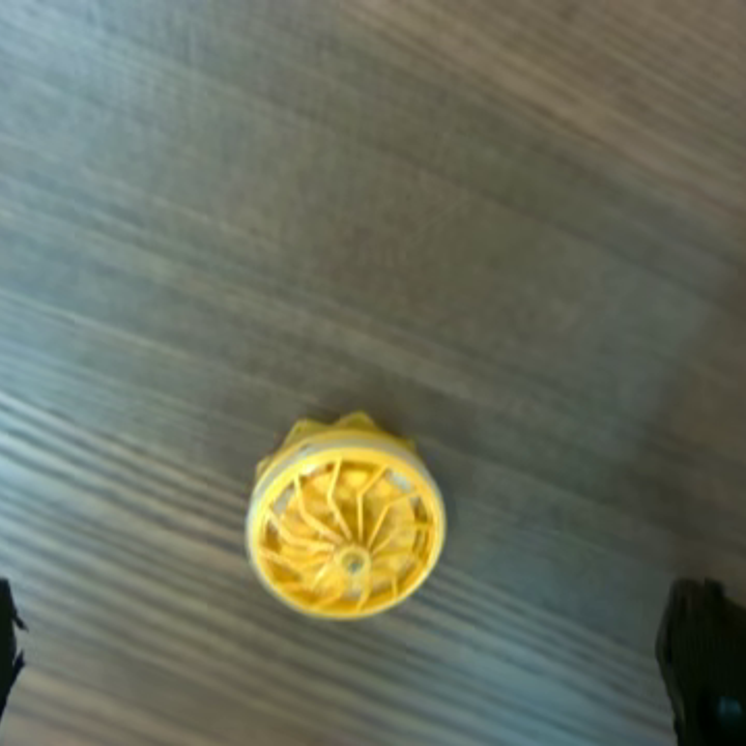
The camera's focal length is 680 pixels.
> how far ahead of the gripper tips is the yellow disc at pixel x=347, y=514 along its axis
[cm]
6.6 centimetres
> For this frame, decide whether the end effector is aligned with the yellow disc at pixel x=347, y=514 to within 2 centimetres. Return a boolean.
false
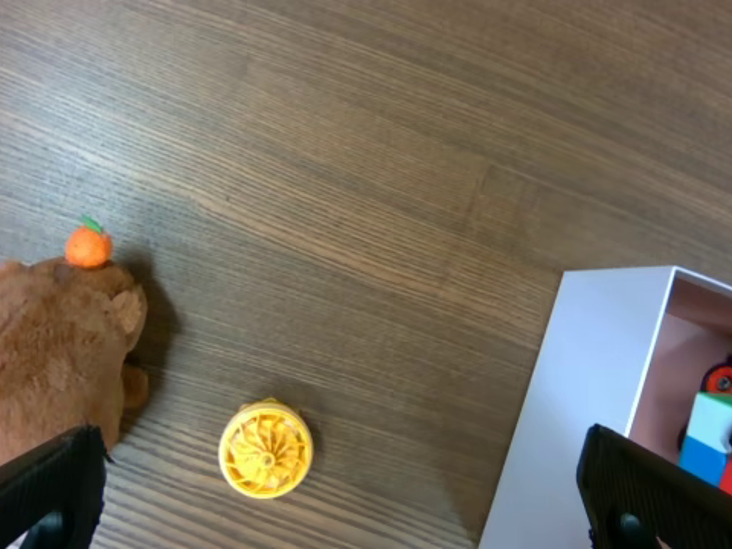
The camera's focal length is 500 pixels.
> how far ahead of the gripper tips is the yellow disc-shaped toy at pixel x=264, y=444 along its axis
[cm]
13.0 centimetres
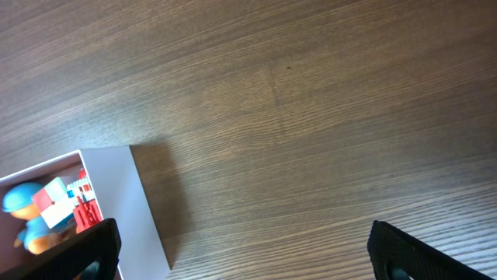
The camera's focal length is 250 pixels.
> how far ahead of the gripper tips is the blue cap at pixel x=18, y=201 along its axis
[cm]
19.2 centimetres
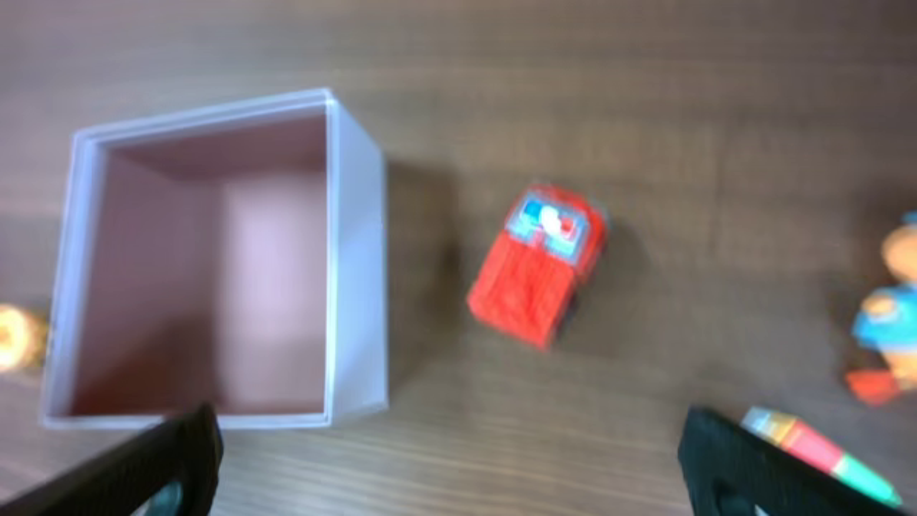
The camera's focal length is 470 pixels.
> how far ahead of the gripper tips is the red toy fire truck at pixel x=549, y=244 along its axis
[cm]
16.5 centimetres
